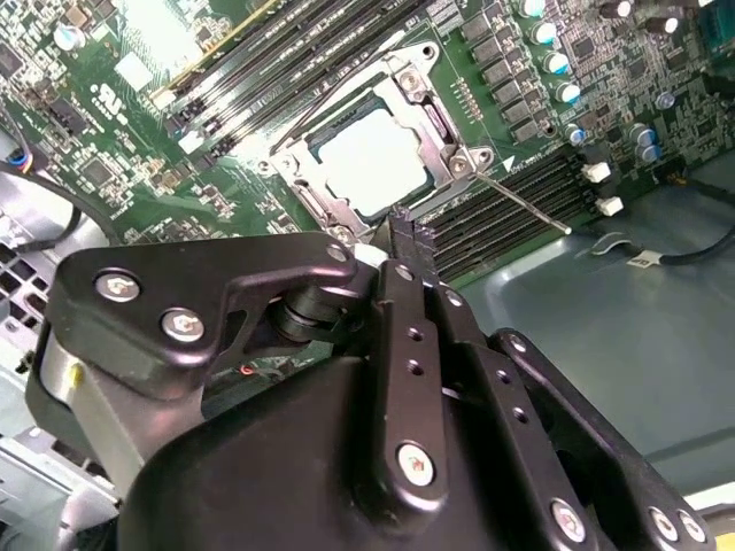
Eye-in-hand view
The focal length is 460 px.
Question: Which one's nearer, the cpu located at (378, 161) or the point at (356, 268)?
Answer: the point at (356, 268)

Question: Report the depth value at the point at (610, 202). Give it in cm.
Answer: 21.7 cm

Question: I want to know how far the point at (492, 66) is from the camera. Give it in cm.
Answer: 19.6 cm

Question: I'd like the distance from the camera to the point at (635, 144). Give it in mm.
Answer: 219 mm

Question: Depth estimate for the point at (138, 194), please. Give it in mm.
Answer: 237 mm

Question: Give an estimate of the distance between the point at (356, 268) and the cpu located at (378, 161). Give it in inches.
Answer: 4.6 in

